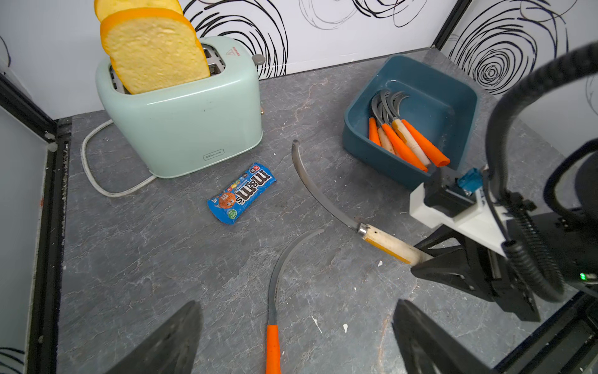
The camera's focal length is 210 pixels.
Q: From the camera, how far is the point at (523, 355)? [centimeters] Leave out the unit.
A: 32.6
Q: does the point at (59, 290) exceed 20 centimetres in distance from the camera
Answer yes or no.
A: Yes
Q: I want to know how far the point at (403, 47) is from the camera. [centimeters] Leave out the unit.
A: 74.2
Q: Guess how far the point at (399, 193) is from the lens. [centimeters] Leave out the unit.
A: 44.5
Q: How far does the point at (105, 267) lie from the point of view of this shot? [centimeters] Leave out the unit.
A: 32.1
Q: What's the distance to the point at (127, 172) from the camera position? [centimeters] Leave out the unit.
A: 40.0
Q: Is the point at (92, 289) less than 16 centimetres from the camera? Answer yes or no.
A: No
